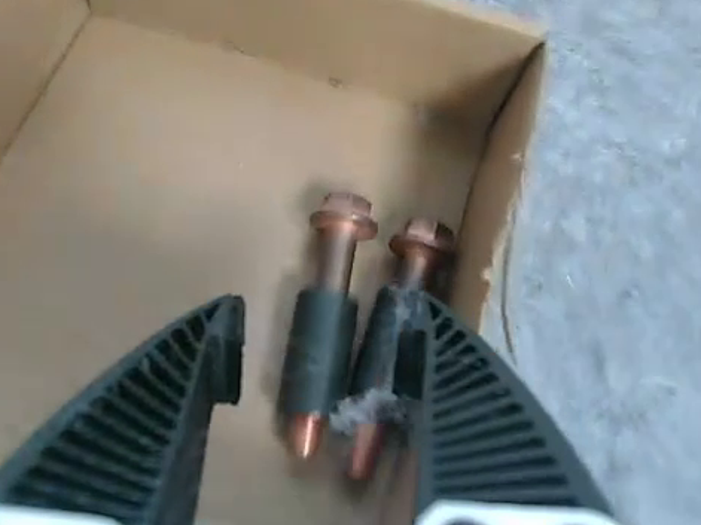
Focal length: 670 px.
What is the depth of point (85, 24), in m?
0.241
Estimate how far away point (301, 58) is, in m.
0.229
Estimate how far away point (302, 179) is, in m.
0.219
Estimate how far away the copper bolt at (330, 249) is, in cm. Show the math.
Real size ≈ 2.8 cm
Endpoints: (315, 281), (358, 195)
Apparent size = sqrt((358 - 315)^2 + (281 - 195)^2) = 96 px
Depth = focal length * real size / apparent size = 670 * 2.8 / 96 = 19.5 cm
